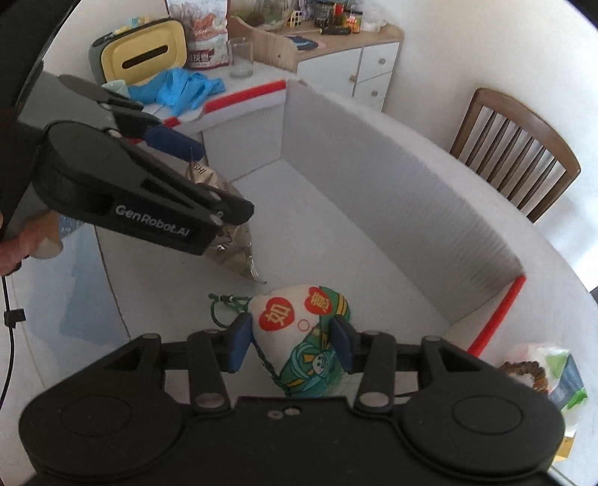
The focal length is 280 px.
> Which is at less depth: the point at (x=387, y=175) or the point at (x=484, y=188)?
The point at (x=387, y=175)
> Report the point-to-point distance between the point at (x=313, y=171) and the point at (x=122, y=87). In centimeters, please.
Approx. 33.8 centimetres
> What's the depth of the point at (x=373, y=273) in this frame, in centimeters?
Approx. 25.7 centimetres
> Camera-wise, the point at (x=76, y=211) or the point at (x=313, y=171), which is closer?
The point at (x=76, y=211)
> how far is it the point at (x=373, y=273) to the point at (x=253, y=71)
In centimeters, please.
Approx. 48.7 centimetres
> camera to the point at (x=122, y=87) distance pls
In centimeters, please.
Approx. 31.8 centimetres
